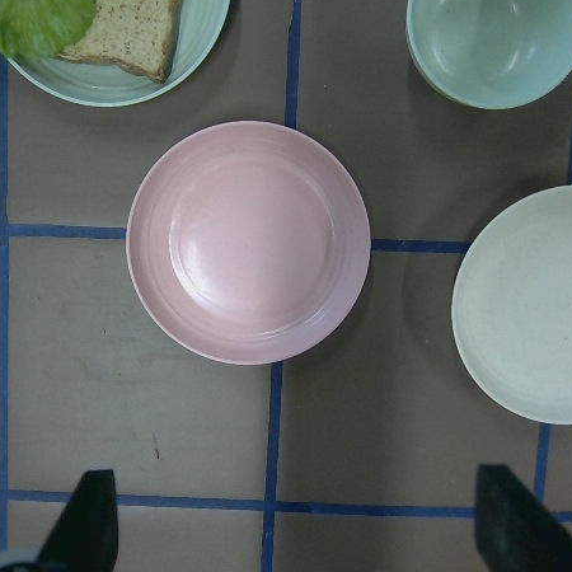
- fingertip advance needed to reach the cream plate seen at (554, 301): 344 millimetres
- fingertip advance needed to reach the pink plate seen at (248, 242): 348 millimetres
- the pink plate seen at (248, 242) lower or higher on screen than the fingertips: higher
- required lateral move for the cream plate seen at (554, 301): right
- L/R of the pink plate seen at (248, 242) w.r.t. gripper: left
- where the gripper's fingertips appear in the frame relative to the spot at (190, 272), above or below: below
